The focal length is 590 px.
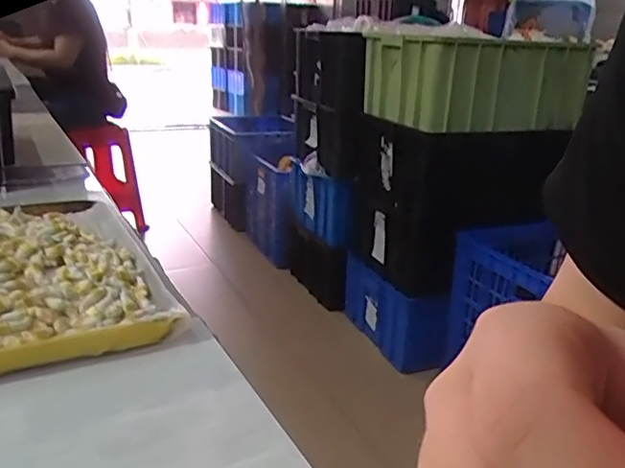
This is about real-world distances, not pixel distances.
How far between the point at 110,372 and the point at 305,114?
1.873 m

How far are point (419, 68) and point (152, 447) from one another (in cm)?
137.2

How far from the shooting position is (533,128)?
1566mm

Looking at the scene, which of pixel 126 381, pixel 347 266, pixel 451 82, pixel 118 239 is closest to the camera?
pixel 126 381

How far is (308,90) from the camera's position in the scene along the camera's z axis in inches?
81.52

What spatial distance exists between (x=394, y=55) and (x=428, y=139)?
0.258 meters

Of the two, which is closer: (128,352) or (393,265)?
(128,352)

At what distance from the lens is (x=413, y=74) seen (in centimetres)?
148.9

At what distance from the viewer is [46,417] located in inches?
9.62

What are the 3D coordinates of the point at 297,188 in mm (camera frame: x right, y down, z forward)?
(-56, -172, 2220)

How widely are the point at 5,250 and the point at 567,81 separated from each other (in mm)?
1520

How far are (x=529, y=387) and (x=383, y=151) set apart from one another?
1621 mm

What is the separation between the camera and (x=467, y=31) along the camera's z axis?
4.772 ft

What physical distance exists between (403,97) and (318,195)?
0.557m

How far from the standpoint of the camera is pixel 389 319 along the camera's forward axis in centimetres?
172.4

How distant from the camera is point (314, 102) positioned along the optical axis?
205.6cm

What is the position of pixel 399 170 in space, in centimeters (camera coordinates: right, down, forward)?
(23.8, -17.5, 161.1)

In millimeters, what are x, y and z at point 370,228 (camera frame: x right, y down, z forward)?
(187, -17, 1893)

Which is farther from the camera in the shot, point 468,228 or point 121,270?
point 468,228

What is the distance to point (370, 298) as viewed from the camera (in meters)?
1.824

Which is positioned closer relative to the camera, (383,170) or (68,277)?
(68,277)

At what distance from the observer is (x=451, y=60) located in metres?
1.422

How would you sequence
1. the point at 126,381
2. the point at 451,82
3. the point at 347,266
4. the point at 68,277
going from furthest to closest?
1. the point at 347,266
2. the point at 451,82
3. the point at 68,277
4. the point at 126,381
